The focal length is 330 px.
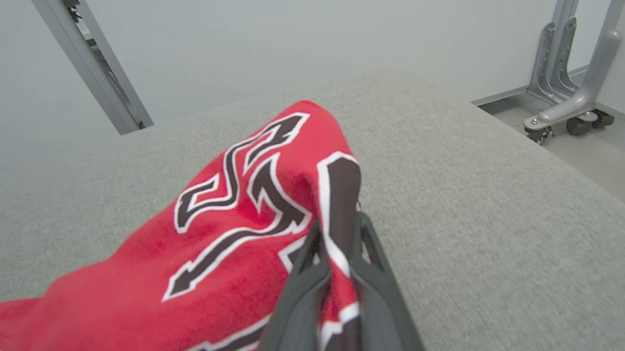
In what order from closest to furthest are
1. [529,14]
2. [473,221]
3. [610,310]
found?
[610,310] → [473,221] → [529,14]

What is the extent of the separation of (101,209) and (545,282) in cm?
29.7

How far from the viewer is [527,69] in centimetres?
85.0

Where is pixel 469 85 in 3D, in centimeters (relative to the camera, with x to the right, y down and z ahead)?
(40.7, -23.4, 83.1)

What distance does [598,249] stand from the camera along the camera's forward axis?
16.0 cm

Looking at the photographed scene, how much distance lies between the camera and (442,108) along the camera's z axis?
299 millimetres

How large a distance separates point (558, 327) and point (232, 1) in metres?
0.650

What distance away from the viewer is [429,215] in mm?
202

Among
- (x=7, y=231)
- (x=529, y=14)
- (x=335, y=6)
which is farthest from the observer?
(x=529, y=14)

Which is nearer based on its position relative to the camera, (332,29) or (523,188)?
(523,188)

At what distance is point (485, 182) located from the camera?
0.708 ft

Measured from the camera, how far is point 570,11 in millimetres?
745

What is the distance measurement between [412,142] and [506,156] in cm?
7.0

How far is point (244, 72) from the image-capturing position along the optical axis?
2.239 ft

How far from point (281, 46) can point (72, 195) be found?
1.633ft

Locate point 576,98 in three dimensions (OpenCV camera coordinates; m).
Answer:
(0.664, -0.196, 0.776)

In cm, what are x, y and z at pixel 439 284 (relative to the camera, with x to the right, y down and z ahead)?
(6.7, 5.8, 16.7)

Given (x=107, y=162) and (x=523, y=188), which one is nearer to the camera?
(x=523, y=188)

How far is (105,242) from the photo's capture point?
0.735 ft

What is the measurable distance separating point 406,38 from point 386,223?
0.633 m

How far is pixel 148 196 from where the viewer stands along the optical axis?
10.06 inches

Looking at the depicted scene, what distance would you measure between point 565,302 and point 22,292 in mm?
307

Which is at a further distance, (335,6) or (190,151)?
(335,6)
